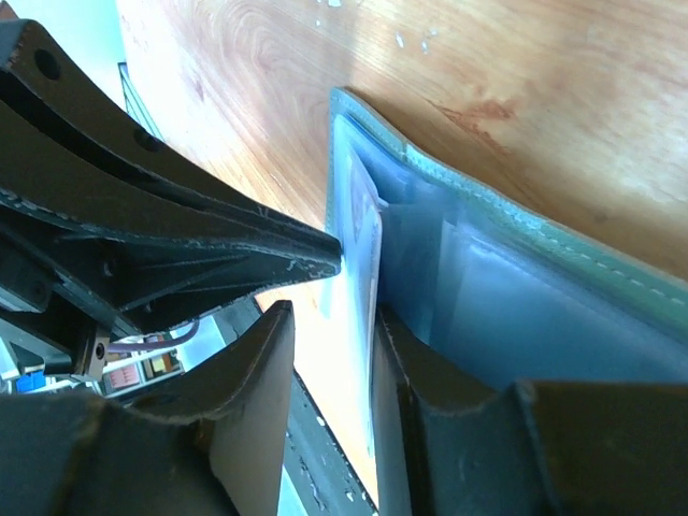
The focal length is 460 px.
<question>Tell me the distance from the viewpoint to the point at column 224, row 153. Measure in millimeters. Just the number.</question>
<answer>308</answer>
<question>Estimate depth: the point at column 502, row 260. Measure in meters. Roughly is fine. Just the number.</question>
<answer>0.11</answer>
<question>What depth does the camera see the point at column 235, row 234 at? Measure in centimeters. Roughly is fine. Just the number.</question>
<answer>14</answer>
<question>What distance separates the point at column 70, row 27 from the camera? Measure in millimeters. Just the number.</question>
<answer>581</answer>
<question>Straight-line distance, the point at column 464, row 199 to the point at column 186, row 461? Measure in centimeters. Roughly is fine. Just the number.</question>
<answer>9</answer>
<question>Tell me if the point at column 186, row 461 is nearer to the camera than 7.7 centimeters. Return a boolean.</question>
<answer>True</answer>
